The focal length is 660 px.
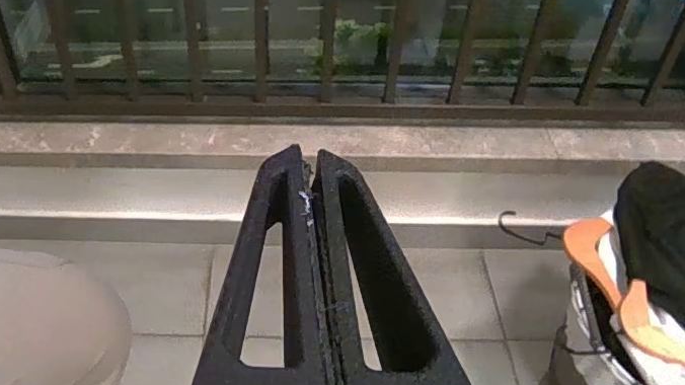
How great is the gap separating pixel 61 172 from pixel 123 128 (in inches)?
6.63

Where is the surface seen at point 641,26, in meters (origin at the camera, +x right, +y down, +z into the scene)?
(0.548, -0.308, 1.313)

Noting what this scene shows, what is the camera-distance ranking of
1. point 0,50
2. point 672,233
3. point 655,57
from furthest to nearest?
point 655,57
point 0,50
point 672,233

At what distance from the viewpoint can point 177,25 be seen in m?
1.220

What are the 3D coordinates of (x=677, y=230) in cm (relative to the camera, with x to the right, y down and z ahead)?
(50.2, 5.7, 108.0)

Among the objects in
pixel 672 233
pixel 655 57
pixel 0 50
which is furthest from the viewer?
pixel 655 57

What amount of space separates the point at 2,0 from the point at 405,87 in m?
0.807

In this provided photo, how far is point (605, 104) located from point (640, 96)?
0.246 feet

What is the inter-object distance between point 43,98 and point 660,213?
1.130 meters

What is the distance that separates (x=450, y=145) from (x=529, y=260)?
1.148ft

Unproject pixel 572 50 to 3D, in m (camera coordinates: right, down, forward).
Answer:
(0.430, -0.272, 1.334)

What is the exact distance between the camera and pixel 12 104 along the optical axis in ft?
4.151

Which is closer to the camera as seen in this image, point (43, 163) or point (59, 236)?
point (43, 163)

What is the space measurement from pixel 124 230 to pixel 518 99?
0.870 m

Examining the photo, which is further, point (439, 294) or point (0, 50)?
point (439, 294)

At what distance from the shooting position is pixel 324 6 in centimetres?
120.4

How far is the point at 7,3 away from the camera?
120.6 centimetres

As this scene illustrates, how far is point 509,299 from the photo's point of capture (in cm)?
143.1

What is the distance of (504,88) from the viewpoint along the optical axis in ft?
4.523

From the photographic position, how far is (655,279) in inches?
40.37

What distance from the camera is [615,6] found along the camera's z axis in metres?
1.253

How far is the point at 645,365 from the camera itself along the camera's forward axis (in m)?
0.935

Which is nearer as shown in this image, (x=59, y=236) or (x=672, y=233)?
(x=672, y=233)
